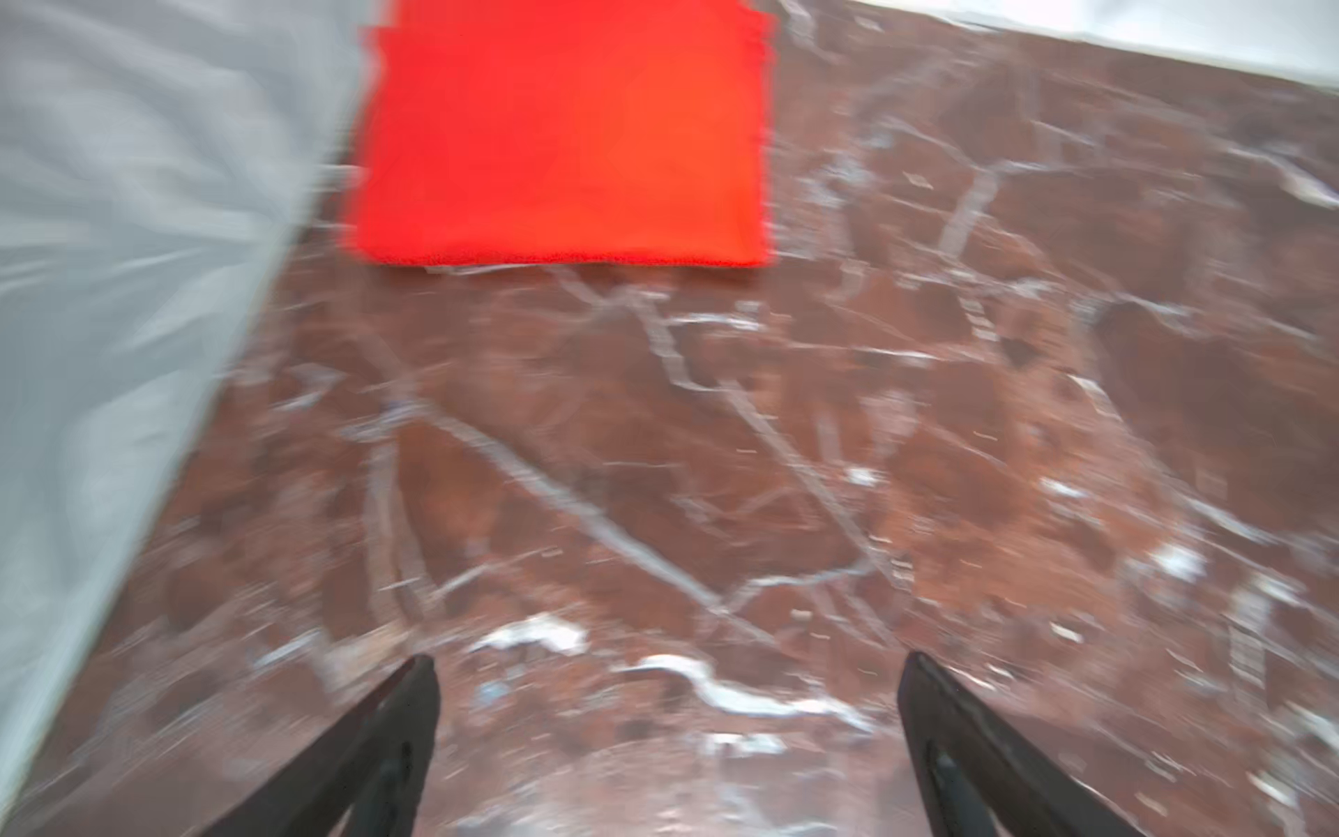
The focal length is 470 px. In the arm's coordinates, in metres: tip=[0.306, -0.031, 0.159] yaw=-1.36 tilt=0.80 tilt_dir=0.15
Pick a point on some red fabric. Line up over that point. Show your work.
Red fabric: pixel (565, 134)
Going straight down, the gripper lands at: (645, 627)
Gap right in the image ≈ -0.054 m
Gap up in the image ≈ 0.278 m
Image right, in the arm's axes = (cos(yaw), sin(yaw)) = (cos(-1.36), sin(-1.36)) = (0.209, -0.978)
Image up, in the arm's axes = (-sin(yaw), cos(yaw)) = (0.978, 0.209)
Move = gap right * image right + gap up * image up = -0.054 * (0.209, -0.978) + 0.278 * (0.978, 0.209) = (0.261, 0.111) m
New position = tip + move = (0.306, -0.031) + (0.261, 0.111) = (0.567, 0.080) m
Length of the move = sqrt(0.261^2 + 0.111^2) = 0.284 m
Lined up before the move (within 0.02 m)? 0.284 >= 0.02, so no
